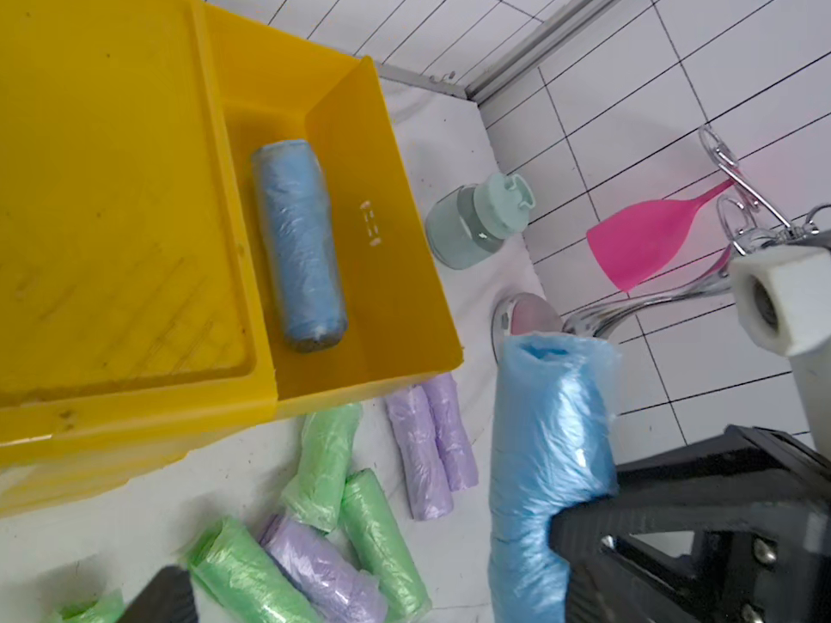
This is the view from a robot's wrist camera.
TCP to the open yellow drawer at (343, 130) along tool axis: 0.295 metres
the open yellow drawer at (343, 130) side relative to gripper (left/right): Left
